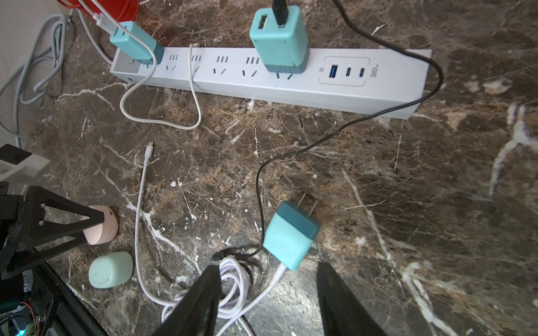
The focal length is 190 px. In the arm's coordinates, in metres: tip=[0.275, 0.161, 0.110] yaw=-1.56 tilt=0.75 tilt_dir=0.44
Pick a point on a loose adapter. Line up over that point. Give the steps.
Loose adapter: pixel (294, 233)
Going straight down, the gripper lands at: (300, 247)
Gap right in the picture ≈ -0.004 m
Gap up in the picture ≈ 0.011 m
Picture right, in the arm's axes = (cos(yaw), sin(yaw)) = (cos(-1.56), sin(-1.56)) = (0.011, -1.000)
Picture up, in the arm's axes = (-sin(yaw), cos(yaw)) = (1.000, 0.011)
Move = gap right × picture right + gap up × picture up = -0.004 × (0.011, -1.000) + 0.011 × (1.000, 0.011) = (0.011, 0.004) m
New position = tip + move = (0.275, 0.161) + (0.011, 0.004) = (0.286, 0.165) m
Length of the move = √(0.011² + 0.004²) = 0.012 m
Lined up already (within 0.02 m)? 0.012 < 0.02, so yes
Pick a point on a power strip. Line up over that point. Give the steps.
Power strip: pixel (291, 87)
Going straight down, the gripper lands at: (300, 247)
Gap right in the picture ≈ -0.002 m
Gap up in the picture ≈ 0.139 m
Picture right, in the arm's axes = (cos(yaw), sin(yaw)) = (cos(-1.56), sin(-1.56)) = (0.011, -1.000)
Picture up, in the arm's axes = (-sin(yaw), cos(yaw)) = (1.000, 0.011)
Move = gap right × picture right + gap up × picture up = -0.002 × (0.011, -1.000) + 0.139 × (1.000, 0.011) = (0.139, 0.004) m
New position = tip + move = (0.275, 0.161) + (0.139, 0.004) = (0.414, 0.165) m
Length of the move = √(0.139² + 0.004²) = 0.139 m
Lined up already (within 0.02 m)? 0.139 ≥ 0.02, so no
